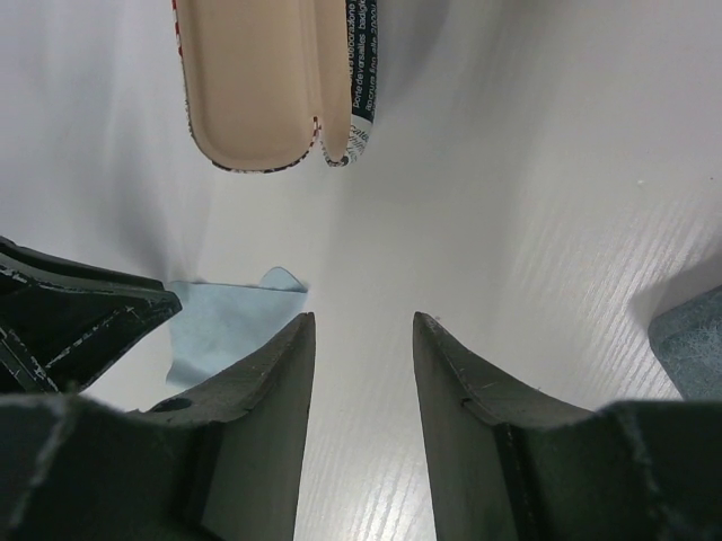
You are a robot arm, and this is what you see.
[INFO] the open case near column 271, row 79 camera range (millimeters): 224
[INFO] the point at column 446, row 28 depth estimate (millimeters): 193
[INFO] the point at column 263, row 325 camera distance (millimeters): 262
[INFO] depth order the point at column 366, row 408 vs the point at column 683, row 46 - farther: point at column 366, row 408
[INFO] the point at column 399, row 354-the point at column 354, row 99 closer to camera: point at column 354, row 99
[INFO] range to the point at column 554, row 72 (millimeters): 180
